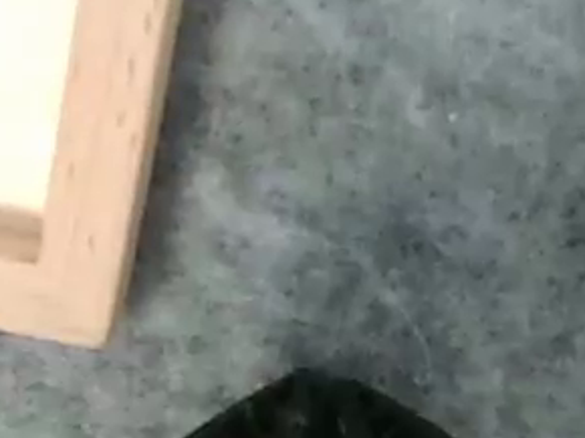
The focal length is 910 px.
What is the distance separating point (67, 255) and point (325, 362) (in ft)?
0.111

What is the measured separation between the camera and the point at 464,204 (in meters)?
0.109

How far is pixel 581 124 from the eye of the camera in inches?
4.15

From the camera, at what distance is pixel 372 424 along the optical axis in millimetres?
109

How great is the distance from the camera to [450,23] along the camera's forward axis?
104mm

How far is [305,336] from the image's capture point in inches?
4.52

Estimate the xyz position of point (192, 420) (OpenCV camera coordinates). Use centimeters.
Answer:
(-1.3, 2.6, 11.9)

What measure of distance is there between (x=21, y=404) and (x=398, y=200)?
5.5cm

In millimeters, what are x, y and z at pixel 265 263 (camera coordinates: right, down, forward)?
(-3, 5, 113)

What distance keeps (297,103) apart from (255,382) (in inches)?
1.42

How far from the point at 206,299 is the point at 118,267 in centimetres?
1.3

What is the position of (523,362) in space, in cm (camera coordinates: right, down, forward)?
(3.0, 1.8, 11.4)

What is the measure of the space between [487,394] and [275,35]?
52 mm

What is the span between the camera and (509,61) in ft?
0.343

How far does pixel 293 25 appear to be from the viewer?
0.106 m

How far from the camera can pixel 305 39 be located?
106 mm

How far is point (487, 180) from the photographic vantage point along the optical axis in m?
0.108

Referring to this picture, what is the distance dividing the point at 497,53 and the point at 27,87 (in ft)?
0.177
